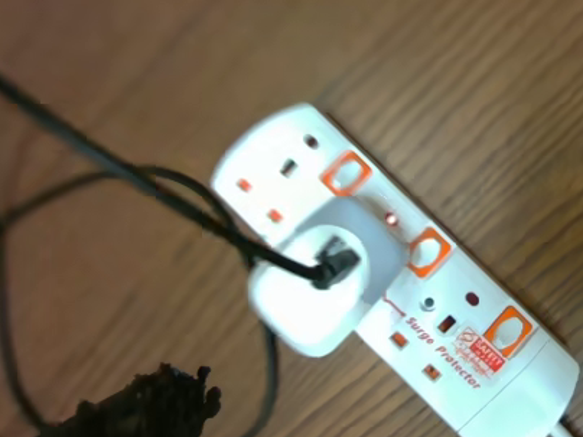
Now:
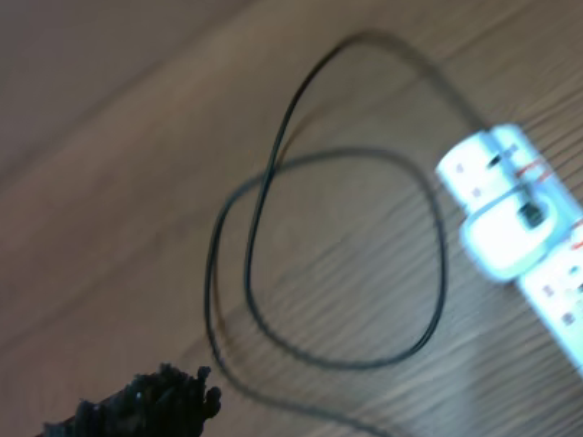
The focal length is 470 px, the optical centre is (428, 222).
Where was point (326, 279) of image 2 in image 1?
[120, 359]
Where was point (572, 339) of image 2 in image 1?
[442, 399]
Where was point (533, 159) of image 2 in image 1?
[342, 153]
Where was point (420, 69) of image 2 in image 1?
[168, 28]
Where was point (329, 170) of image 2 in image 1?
[81, 208]
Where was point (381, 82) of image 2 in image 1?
[117, 59]
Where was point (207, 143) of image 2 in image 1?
out of view
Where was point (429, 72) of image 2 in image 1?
[181, 30]
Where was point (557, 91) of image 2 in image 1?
[370, 28]
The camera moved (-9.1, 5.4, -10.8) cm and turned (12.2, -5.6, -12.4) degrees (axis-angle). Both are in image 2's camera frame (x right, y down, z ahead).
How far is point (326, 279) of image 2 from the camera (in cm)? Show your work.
In image 1: (120, 359)
Lens distortion: small
With the camera's turn undone = (120, 359) rotated by (-12.2, 5.6, 12.4) degrees = (130, 395)
Disparity in x = 130 - 326 = -196 px
Pixels from centre = 130 - 428 = -298 px
Depth = (focal length * move right - pixels from centre * move ahead) / disparity = (470 * (-9.1) - (-298) * (-10.8)) / (-196) = (-4277 - 3218.4) / (-196) = -7495.4 / (-196) = 38.2 cm
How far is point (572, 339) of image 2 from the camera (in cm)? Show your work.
In image 1: (442, 399)
Lens distortion: small
With the camera's turn undone = (442, 399) rotated by (-12.2, 5.6, 12.4) degrees = (438, 530)
Disparity in y = 530 - 339 = 191 px
Pixels from centre = 530 - 222 = 308 px
Depth = (focal length * move down - pixels from centre * move ahead) / disparity = (470 * 5.4 - 308 * (-10.8)) / 191 = (2538 - (-3326.4)) / 191 = 5864.4 / 191 = 30.7 cm
